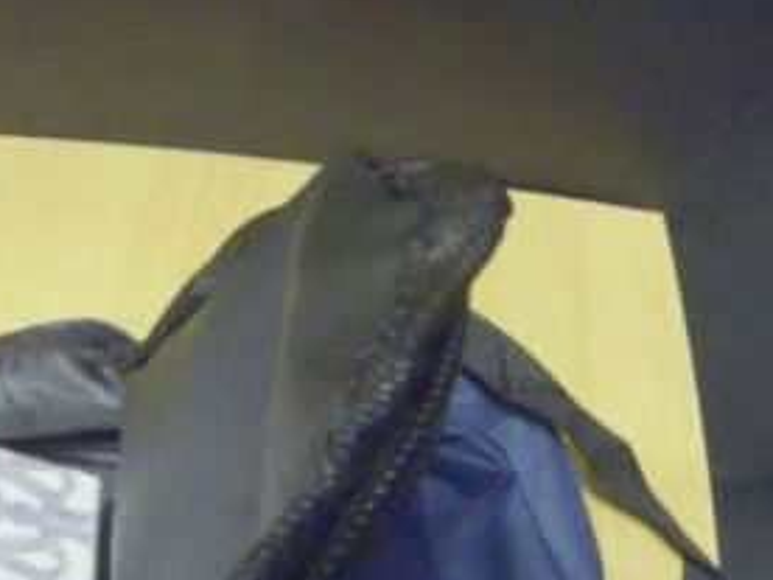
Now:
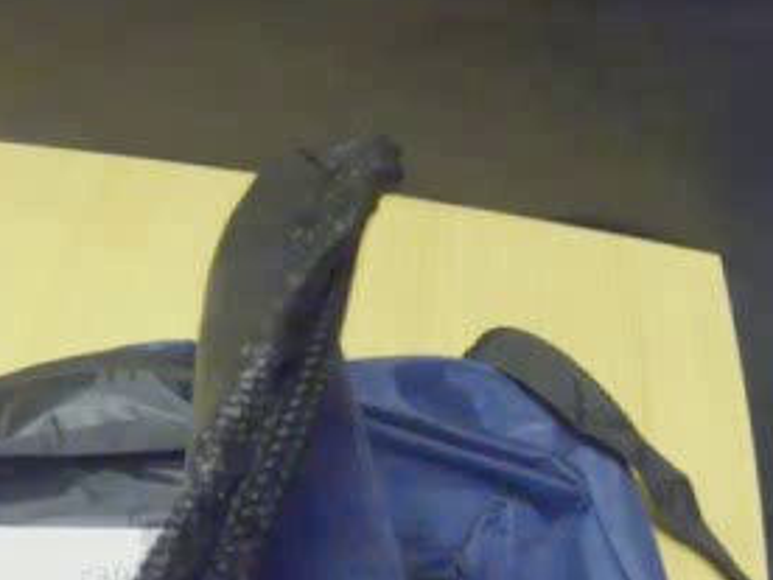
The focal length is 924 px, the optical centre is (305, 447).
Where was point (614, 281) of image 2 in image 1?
[540, 244]
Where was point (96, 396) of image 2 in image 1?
[1, 379]
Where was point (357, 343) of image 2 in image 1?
hidden
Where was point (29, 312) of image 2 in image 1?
out of view
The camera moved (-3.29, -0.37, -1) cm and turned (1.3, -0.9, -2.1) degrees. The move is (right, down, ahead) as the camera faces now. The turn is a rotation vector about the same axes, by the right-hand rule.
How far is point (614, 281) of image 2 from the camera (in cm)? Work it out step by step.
In image 1: (540, 244)
Lens distortion: too large to triangulate
Depth by eye ≈ 56.9 cm
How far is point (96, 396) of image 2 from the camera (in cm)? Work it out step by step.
In image 1: (1, 379)
Lens distortion: too large to triangulate
Depth by eye ≈ 42.2 cm
